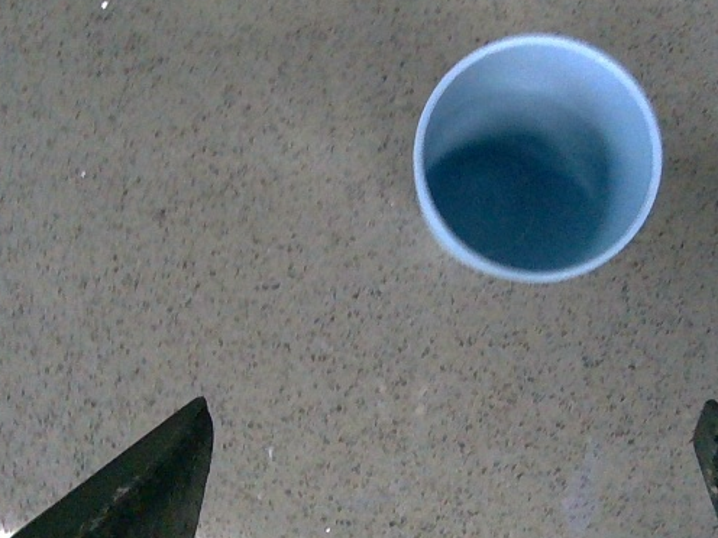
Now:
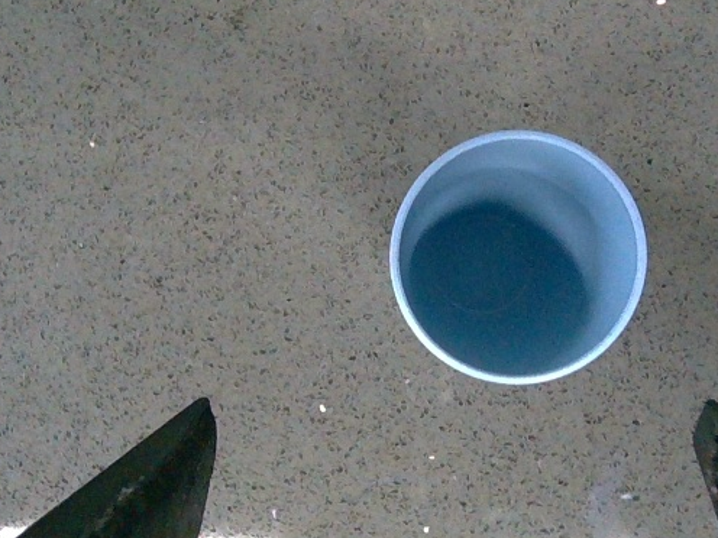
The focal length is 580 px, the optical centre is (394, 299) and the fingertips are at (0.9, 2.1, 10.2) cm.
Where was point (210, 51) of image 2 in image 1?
out of view
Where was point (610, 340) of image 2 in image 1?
[612, 252]
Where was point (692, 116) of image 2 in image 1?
[691, 71]
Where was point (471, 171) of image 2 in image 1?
[483, 91]
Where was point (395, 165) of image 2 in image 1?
[404, 107]
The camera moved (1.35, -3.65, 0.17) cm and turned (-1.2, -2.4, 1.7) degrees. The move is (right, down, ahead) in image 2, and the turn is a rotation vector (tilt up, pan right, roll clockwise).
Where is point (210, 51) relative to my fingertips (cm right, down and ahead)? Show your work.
Match in image 1: out of view, so can't triangulate
Estimated depth: about 28.3 cm
Right of the camera: about -9.1 cm
Down from the camera: about -12.2 cm
From the fingertips = (right, down, depth) - fingertips = (-9.1, -12.2, 28.3) - (0.9, 2.1, 10.2) = (-10.0, -14.3, 18.1) cm
If I closed now, would that point be between the fingertips? no
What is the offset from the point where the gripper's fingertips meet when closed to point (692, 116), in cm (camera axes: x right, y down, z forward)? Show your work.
Match in image 1: (691, 71)
Lens distortion: small
With the camera's turn undone = (691, 71) rotated by (1.2, 2.4, -1.7) degrees = (718, 42)
Parallax in y = 42 - 116 = -74 px
Pixels from centre = 42 - 299 = -257 px
Depth = (focal length * move down - pixels from centre * move ahead) / parallax = (580 * (-3.65) - (-257) * 0.17) / (-74) = (-2117 - (-43.69)) / (-74) = -2073.31 / (-74) = 28.0 cm
Right of the camera: about 14.5 cm
Down from the camera: about -9.0 cm
From the fingertips = (right, down, depth) - fingertips = (14.5, -9.0, 28.0) - (0.9, 2.1, 10.2) = (13.6, -11.1, 17.8) cm
If I closed now, would that point be between the fingertips? no
